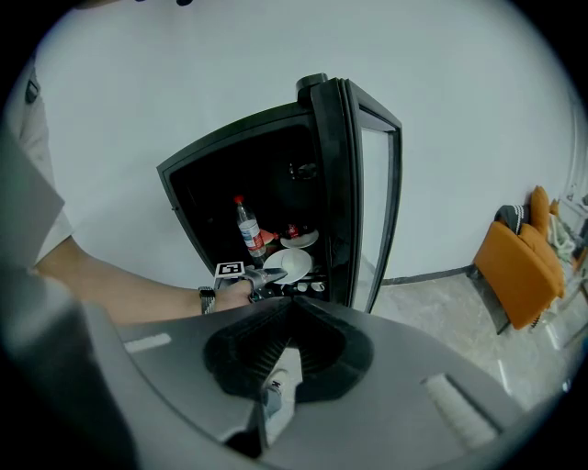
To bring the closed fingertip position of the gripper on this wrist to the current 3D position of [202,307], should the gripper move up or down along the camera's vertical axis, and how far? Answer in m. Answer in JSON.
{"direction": "down", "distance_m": 0.082}

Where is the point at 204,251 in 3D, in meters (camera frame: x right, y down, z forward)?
(-0.253, 0.053, 0.347)

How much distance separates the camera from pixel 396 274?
873 mm

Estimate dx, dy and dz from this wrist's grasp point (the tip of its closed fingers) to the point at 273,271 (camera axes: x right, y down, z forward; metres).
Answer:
(-0.053, 0.056, 0.269)

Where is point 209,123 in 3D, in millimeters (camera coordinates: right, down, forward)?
(-421, -534, 512)

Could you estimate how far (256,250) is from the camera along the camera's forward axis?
48.7 cm

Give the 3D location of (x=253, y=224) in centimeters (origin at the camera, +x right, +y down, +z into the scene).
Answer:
(-13.9, -2.5, 44.9)

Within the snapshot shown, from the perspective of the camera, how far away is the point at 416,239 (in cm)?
68.9

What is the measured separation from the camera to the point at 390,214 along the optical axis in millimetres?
426

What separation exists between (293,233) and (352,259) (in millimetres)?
342

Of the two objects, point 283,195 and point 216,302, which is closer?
point 216,302

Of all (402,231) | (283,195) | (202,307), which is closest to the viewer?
(202,307)

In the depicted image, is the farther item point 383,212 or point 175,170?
point 383,212

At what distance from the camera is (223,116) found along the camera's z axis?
49.5 centimetres

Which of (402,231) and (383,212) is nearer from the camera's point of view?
(383,212)

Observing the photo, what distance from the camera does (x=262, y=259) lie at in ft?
1.703

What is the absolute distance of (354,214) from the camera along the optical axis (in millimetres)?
165

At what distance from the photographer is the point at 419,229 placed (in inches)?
25.73

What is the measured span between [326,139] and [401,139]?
38.9 centimetres

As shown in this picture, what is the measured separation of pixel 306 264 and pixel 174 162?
17.77 inches

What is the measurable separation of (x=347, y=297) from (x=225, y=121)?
82.4 centimetres

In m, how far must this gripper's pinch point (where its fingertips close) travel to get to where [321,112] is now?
0.182

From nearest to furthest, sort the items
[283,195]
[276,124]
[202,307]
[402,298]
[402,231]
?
[276,124], [202,307], [283,195], [402,231], [402,298]

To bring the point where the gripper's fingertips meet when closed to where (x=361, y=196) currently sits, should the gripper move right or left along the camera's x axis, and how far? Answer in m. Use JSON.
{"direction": "right", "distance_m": 0.086}

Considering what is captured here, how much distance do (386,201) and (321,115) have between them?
1.320ft

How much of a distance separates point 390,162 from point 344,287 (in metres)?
0.387

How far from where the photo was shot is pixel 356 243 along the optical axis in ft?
0.613
